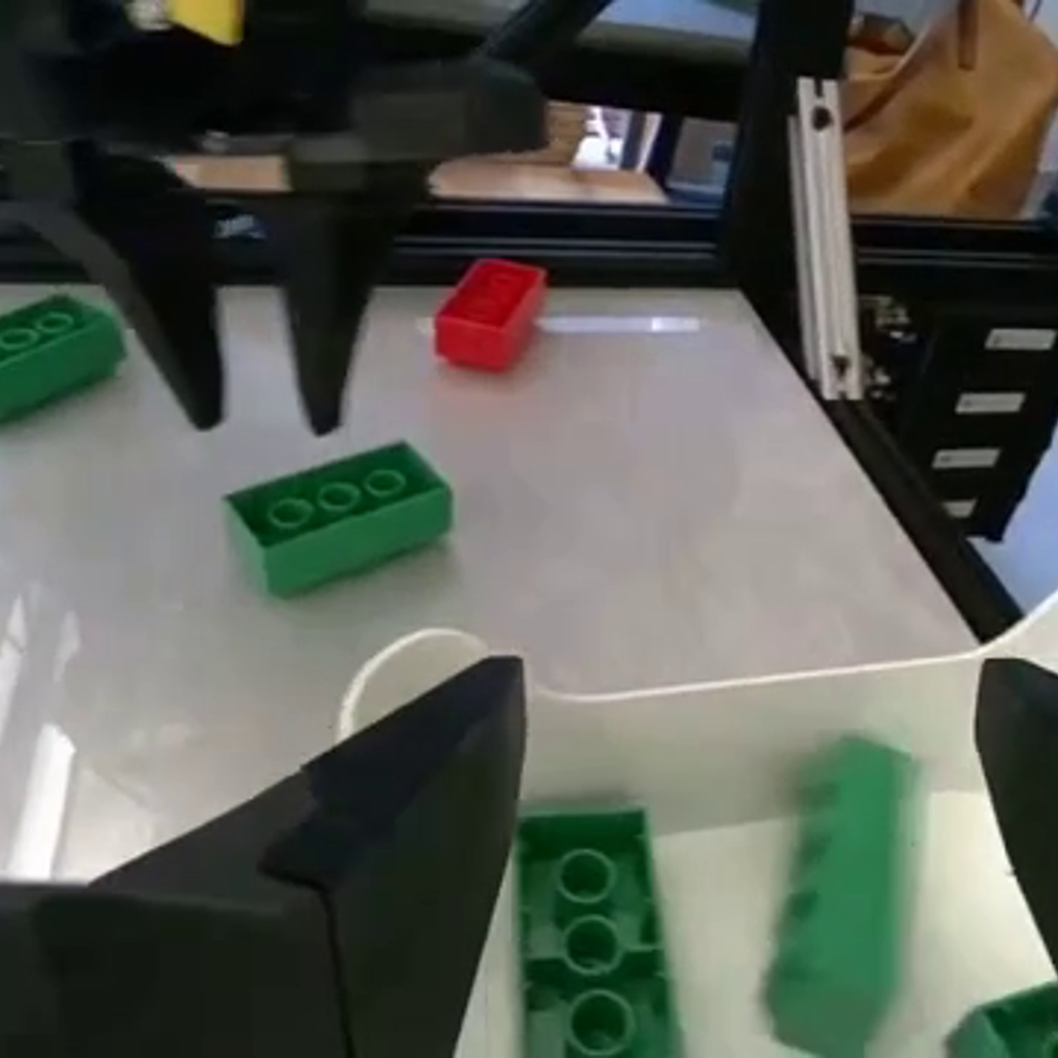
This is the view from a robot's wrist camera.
> If you slide a card upward over the picture from the bottom, which of the red block at column 483, row 324 or the green block at column 351, row 512 disappears later?
the red block
> Using top-left origin pixel coordinates, which of the red block at column 483, row 324 or the green block at column 351, row 512 has the minimum vertical coordinate?
the red block
